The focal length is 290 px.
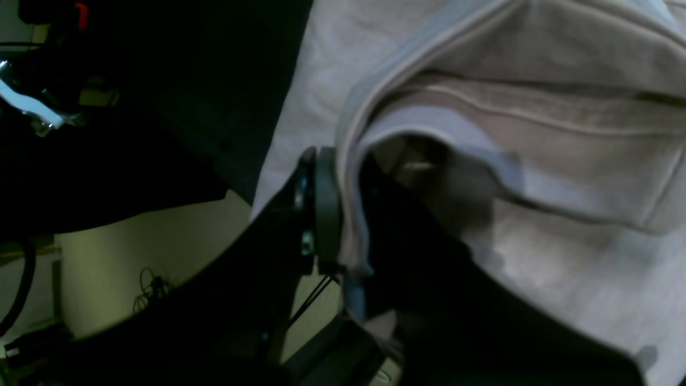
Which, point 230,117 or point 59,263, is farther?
point 59,263

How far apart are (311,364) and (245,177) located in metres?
0.16

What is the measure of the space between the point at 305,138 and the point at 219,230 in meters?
1.29

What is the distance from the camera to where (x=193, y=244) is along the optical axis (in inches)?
58.14

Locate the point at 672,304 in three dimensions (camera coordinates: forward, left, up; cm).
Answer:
(11.0, -12.6, -4.3)

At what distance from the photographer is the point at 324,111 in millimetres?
173

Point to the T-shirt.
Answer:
(536, 108)

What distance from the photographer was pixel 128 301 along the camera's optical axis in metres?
2.01

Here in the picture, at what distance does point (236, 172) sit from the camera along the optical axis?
243 mm

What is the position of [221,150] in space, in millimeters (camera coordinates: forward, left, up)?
(248, 104, 36)

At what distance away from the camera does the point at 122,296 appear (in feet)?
6.75

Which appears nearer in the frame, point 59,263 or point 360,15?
point 360,15

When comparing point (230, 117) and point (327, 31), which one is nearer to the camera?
point (327, 31)

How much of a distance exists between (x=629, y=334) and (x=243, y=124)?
249mm

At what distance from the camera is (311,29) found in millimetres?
173

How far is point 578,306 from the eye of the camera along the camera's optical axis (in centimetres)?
12.1

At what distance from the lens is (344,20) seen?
6.41 inches

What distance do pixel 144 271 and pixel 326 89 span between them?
2130 millimetres
